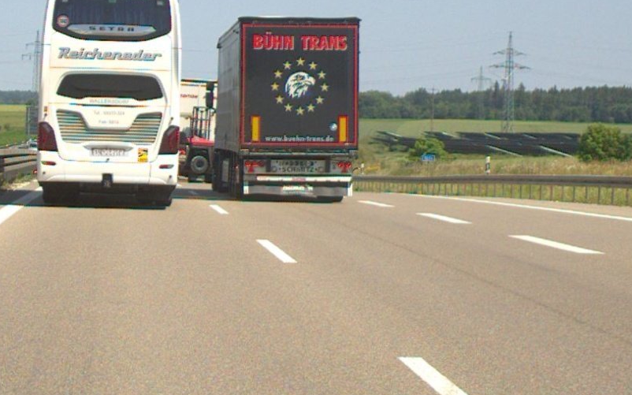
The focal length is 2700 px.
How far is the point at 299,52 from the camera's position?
56.7m

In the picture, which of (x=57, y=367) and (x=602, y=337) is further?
(x=602, y=337)

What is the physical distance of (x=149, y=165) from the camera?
46.6m

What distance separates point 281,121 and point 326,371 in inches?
1605

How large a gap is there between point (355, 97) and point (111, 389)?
4206cm

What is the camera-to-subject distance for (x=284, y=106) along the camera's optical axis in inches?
2235

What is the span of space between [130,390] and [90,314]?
539cm

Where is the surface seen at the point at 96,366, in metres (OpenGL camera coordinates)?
(-1.33, -1.02, -16.33)

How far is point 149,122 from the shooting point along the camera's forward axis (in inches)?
1834

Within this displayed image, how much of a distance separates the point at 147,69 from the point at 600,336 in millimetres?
27971

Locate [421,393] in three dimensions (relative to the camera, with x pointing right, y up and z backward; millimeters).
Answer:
(585, -1078, -15028)

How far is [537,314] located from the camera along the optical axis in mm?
20992

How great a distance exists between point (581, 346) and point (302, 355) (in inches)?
83.8

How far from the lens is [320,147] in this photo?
5686 cm

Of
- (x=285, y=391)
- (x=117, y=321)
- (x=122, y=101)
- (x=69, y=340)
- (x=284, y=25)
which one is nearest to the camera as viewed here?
(x=285, y=391)

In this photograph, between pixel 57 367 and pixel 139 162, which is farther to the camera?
pixel 139 162

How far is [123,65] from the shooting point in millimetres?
46545

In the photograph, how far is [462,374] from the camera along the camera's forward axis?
53.1ft

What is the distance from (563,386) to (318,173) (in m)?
41.6

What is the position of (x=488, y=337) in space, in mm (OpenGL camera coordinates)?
(1216, -972, -19095)

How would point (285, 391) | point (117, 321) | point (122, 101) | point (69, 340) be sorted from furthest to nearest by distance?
1. point (122, 101)
2. point (117, 321)
3. point (69, 340)
4. point (285, 391)

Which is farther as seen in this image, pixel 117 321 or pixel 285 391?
pixel 117 321

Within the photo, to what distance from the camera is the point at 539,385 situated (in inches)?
616
